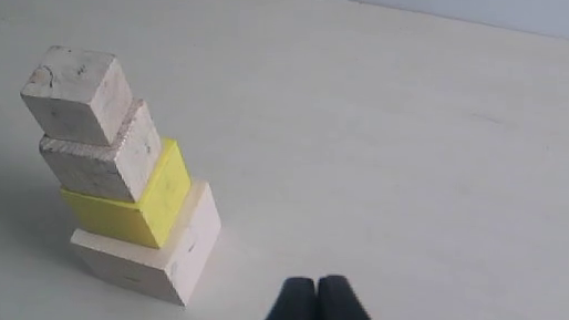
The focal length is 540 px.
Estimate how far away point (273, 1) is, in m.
0.691
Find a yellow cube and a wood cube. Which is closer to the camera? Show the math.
Yellow cube: pixel (145, 220), depth ≈ 37.2 cm
Wood cube: pixel (75, 93), depth ≈ 29.8 cm
Compare the depths: 29.8 < 37.2
Closer to the camera: wood cube
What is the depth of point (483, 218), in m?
0.510
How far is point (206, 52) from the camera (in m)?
0.643
